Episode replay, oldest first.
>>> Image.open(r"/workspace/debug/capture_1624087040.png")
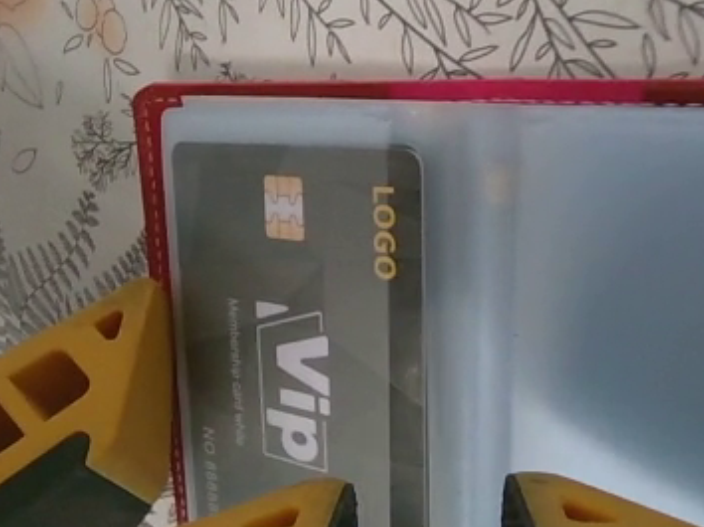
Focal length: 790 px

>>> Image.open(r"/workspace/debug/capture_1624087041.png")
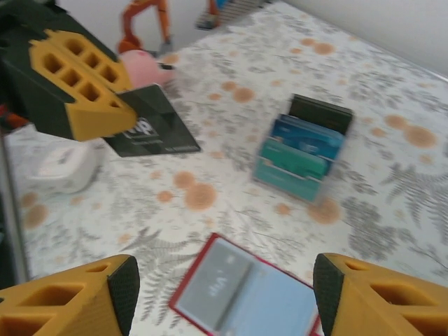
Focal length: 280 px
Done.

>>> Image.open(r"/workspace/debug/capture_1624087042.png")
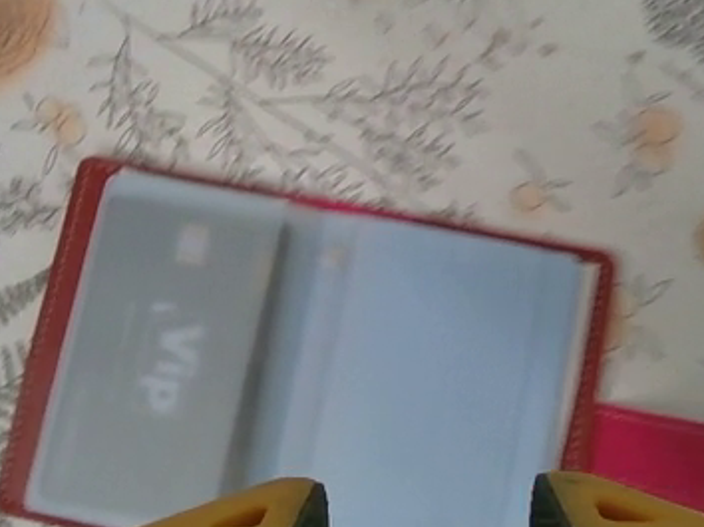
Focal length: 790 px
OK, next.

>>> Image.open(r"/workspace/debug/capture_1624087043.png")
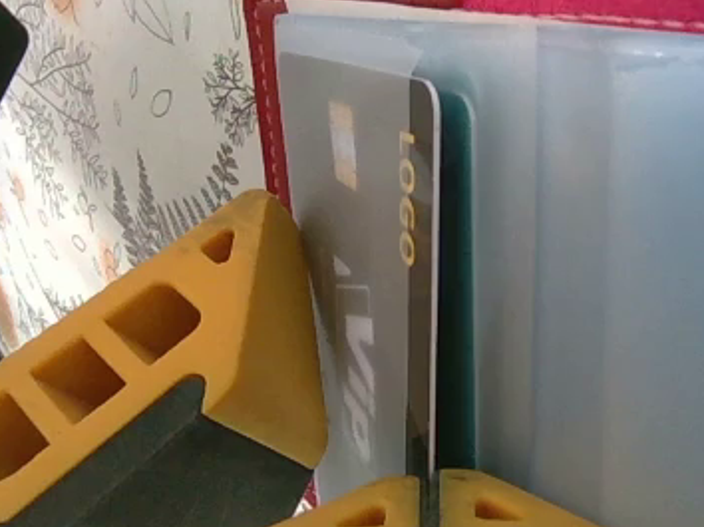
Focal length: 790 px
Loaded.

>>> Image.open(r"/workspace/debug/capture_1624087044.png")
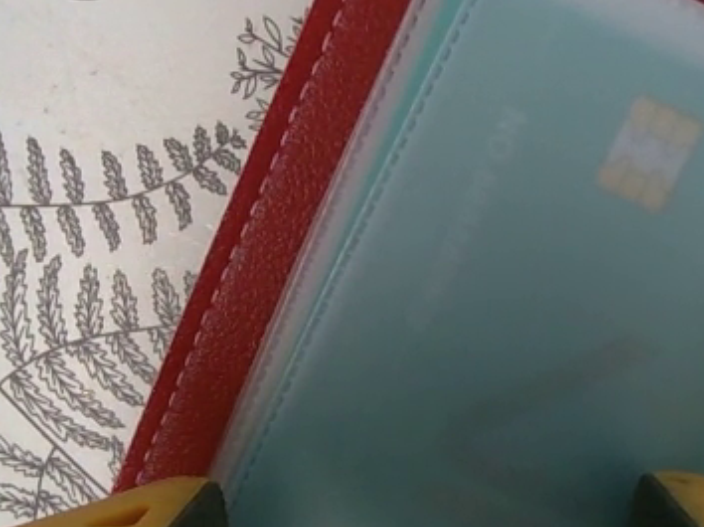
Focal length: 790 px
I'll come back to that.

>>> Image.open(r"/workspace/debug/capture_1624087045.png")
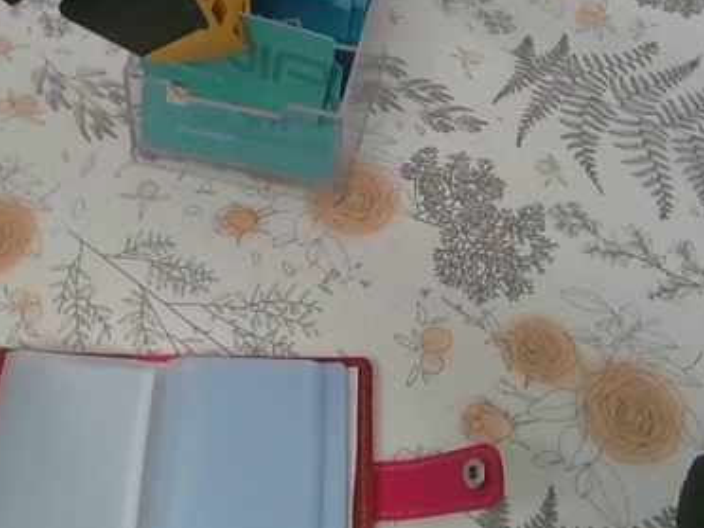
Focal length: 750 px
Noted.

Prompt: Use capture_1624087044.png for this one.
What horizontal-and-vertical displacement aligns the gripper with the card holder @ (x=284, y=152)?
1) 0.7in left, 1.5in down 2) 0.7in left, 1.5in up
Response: 2

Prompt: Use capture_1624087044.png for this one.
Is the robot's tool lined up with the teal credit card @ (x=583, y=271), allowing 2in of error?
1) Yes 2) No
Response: 1

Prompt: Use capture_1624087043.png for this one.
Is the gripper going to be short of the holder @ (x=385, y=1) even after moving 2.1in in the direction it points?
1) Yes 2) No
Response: 2

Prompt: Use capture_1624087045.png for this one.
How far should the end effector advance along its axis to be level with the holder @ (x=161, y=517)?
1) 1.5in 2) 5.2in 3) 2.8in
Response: 2

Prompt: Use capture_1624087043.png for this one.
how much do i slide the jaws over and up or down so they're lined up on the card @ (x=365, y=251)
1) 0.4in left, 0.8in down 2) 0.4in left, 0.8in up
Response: 2

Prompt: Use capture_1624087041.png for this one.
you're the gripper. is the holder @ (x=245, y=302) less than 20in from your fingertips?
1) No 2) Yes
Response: 2

